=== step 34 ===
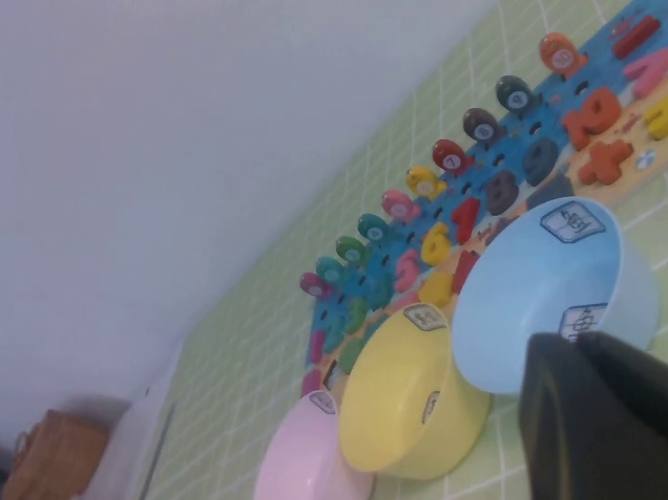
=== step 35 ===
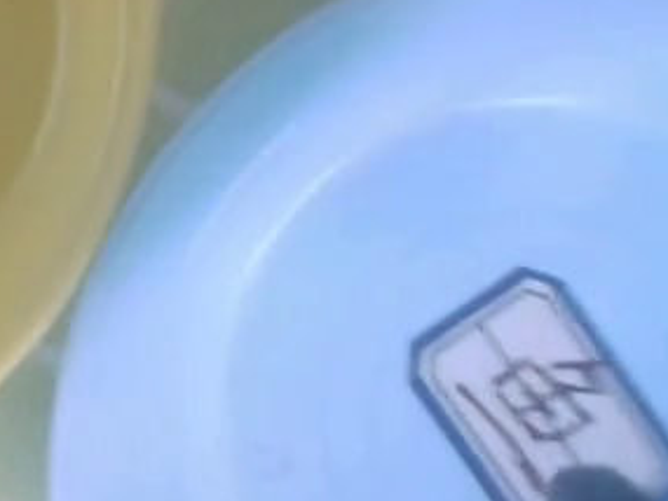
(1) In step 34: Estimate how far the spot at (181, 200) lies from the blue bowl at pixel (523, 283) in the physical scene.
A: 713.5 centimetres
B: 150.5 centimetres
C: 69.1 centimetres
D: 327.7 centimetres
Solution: C
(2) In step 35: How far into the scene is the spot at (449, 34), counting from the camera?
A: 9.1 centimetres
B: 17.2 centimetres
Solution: B
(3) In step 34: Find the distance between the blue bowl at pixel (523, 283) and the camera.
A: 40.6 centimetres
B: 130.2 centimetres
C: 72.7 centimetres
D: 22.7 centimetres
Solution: A
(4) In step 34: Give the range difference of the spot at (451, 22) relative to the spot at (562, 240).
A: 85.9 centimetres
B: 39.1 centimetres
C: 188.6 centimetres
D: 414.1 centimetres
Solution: B
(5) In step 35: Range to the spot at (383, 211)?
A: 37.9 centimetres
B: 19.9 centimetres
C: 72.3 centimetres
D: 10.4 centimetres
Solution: B
